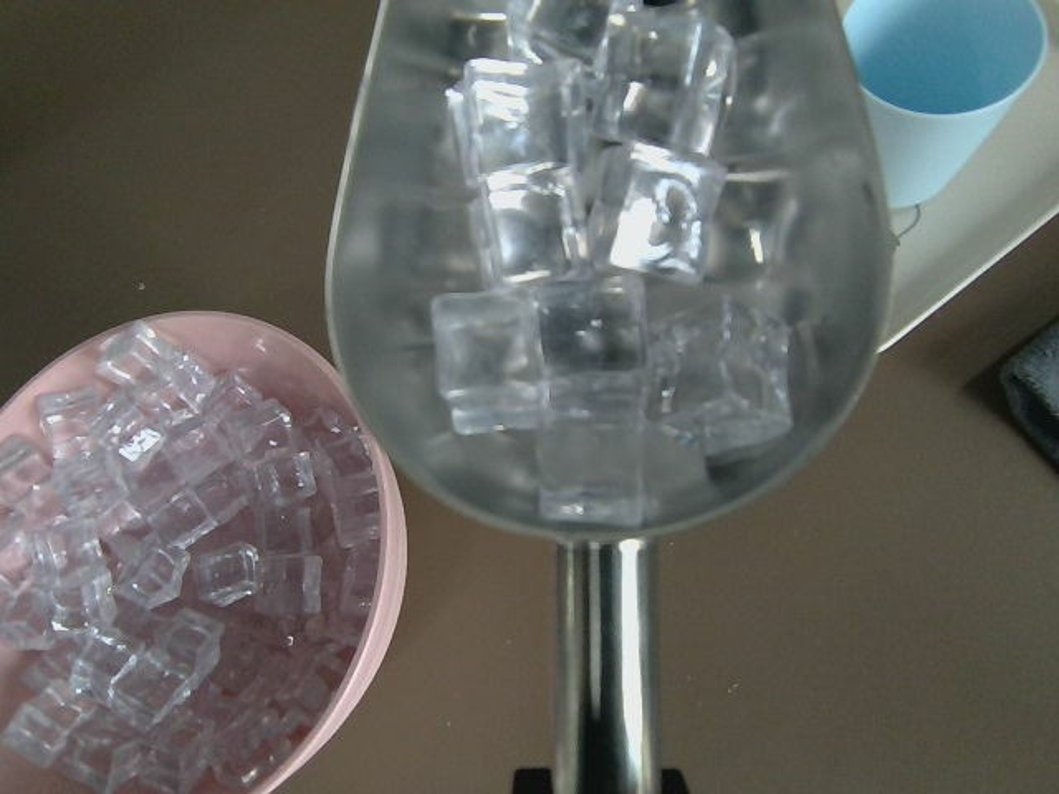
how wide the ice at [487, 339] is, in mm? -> About 18 millimetres.
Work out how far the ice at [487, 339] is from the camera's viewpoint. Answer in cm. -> It's about 13.4 centimetres away.
